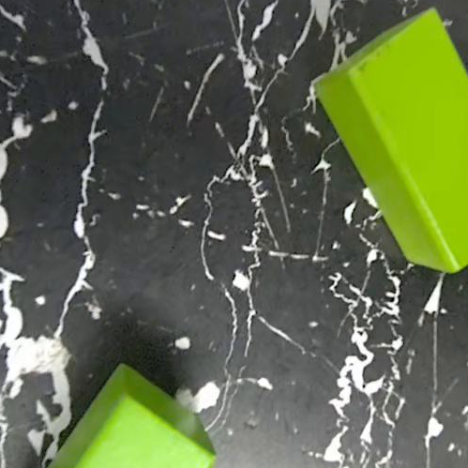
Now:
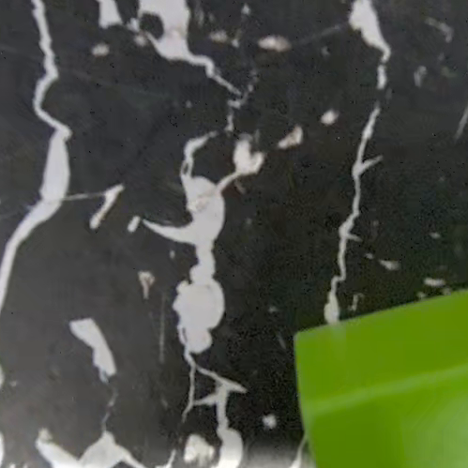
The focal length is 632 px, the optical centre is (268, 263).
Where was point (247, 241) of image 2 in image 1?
[22, 180]
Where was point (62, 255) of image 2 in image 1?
out of view
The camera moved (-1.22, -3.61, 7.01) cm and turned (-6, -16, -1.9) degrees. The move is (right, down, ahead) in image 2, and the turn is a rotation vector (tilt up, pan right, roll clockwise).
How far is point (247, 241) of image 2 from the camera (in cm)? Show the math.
Same point in image 1: (22, 180)
Lens distortion: small, but non-square pixels can throw off triangulation
Depth: about 10.4 cm
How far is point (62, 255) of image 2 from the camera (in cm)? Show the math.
Same point in image 1: out of view, so can't triangulate
Depth: about 10.5 cm
